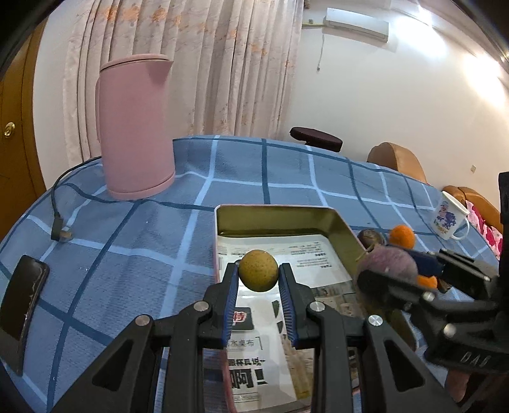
Prompt: Depth estimate for the round orange fruit at [401, 235], please.
A. 0.150 m
B. 0.235 m
Response: B

Prompt: Depth estimate for the small yellow-brown fruit at [258, 273], please.
A. 0.175 m
B. 0.110 m
C. 0.279 m
Response: B

Prompt: The small yellow-brown fruit at [258, 273] less wide than 0.01 m?
A. No
B. Yes
Response: A

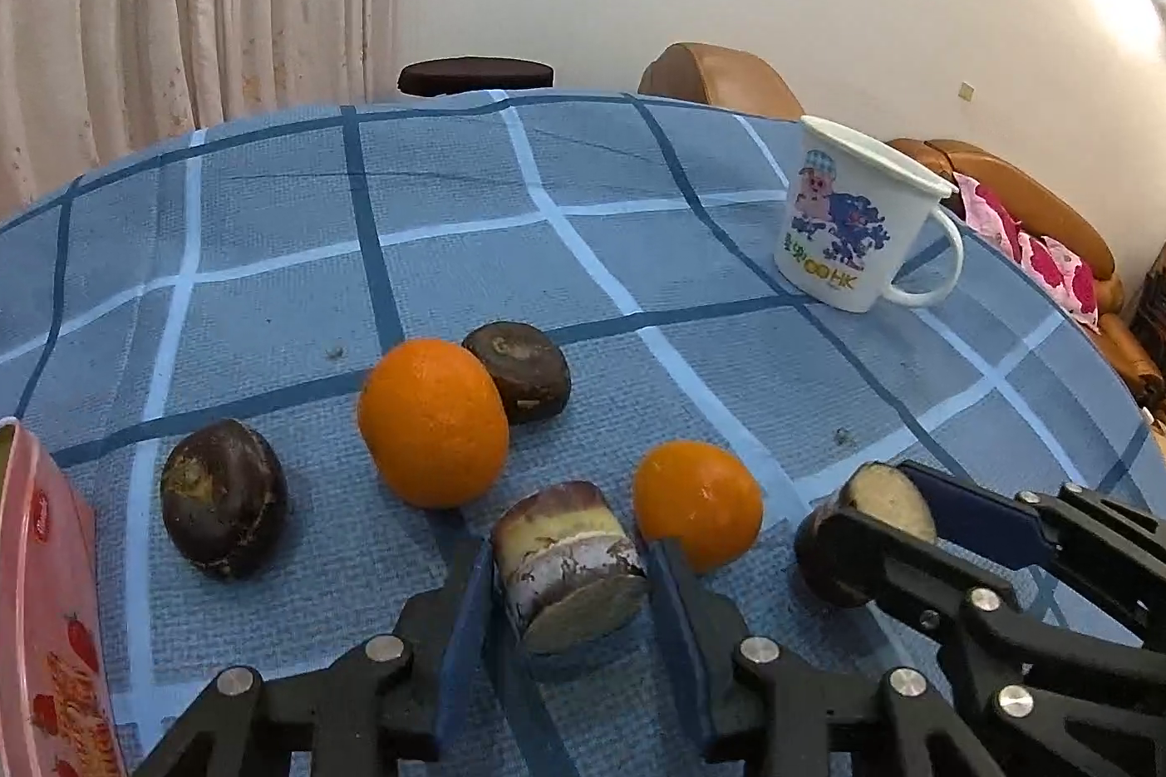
Prompt: Depth estimate for the white printed mug, please.
A. 0.110 m
B. 0.217 m
Response: B

Prompt: Depth estimate for the cut stub at [568, 562], please.
A. 0.225 m
B. 0.108 m
Response: B

